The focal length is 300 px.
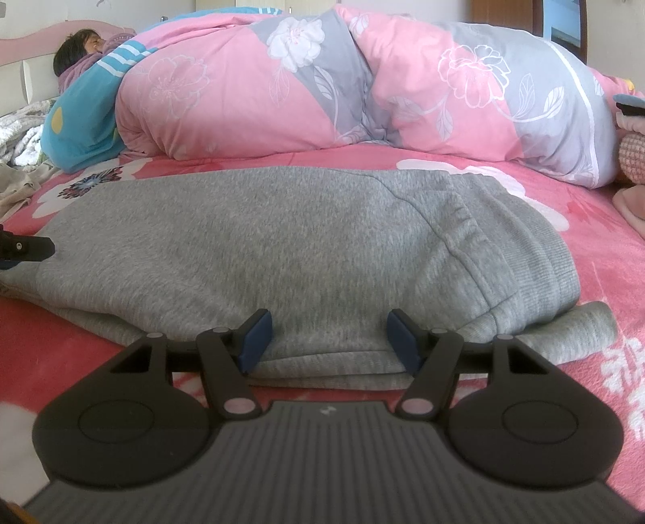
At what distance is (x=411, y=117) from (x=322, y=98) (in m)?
0.130

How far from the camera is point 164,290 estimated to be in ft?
0.467

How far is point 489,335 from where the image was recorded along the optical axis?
114 millimetres

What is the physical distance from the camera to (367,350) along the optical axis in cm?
12.5

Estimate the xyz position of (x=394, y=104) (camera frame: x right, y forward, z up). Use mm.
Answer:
(94, 387, 214)

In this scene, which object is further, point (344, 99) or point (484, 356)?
point (344, 99)

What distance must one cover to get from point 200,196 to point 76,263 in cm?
11.3

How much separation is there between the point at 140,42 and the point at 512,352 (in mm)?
612

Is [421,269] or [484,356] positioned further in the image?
[421,269]

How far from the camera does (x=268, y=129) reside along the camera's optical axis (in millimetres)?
387

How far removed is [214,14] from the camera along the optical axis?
40.8cm

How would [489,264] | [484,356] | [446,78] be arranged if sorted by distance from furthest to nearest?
[446,78]
[489,264]
[484,356]

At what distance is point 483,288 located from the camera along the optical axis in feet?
0.414

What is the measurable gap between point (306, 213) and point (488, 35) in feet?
1.371

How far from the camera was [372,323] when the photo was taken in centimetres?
13.4

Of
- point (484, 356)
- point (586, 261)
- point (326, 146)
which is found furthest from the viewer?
point (326, 146)

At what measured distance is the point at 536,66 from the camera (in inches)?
11.47

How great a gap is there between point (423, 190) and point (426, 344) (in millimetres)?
144

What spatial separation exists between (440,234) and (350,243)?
2.08 inches

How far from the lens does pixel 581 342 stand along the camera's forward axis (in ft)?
0.367

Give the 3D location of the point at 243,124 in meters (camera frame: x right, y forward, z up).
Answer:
(-0.117, 0.378, 0.178)

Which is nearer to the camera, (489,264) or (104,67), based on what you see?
(489,264)

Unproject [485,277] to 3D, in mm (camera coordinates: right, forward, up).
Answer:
(75, 130, -11)
